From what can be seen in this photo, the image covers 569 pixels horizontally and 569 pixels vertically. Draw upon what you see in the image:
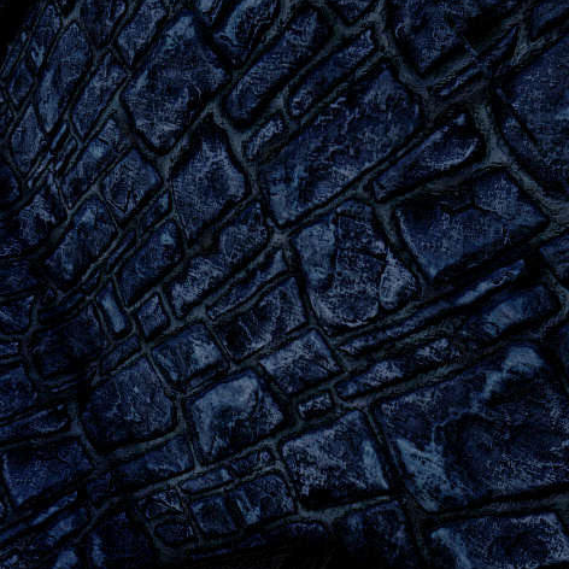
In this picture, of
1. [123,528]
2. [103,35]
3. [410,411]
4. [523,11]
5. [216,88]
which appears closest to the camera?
[523,11]

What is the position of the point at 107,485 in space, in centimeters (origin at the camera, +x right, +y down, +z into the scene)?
(-180, 207, 414)

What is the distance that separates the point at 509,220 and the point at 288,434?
7.19 feet

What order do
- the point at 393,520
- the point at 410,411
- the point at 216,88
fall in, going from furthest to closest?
the point at 216,88, the point at 393,520, the point at 410,411

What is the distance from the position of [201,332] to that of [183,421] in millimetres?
938

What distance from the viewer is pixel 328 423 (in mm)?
2833

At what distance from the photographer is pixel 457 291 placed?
2.22 metres

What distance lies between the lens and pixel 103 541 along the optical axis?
12.9ft

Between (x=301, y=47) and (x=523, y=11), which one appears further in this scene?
(x=301, y=47)

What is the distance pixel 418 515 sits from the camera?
2.53 m

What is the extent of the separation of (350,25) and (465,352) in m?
2.14

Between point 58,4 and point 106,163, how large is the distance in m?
1.73

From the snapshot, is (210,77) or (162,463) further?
(162,463)

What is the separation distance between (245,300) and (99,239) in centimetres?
195

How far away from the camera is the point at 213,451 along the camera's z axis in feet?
11.6

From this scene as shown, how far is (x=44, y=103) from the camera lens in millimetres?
4348

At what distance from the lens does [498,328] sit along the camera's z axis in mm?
2123

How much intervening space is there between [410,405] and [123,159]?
3.30 meters

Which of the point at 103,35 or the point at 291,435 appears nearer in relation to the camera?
the point at 291,435

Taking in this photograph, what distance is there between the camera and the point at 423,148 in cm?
223

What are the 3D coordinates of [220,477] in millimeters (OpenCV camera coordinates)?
(-565, 1738, 3540)

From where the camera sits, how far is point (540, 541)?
7.02ft

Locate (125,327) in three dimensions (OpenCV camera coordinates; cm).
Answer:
(-159, 44, 403)
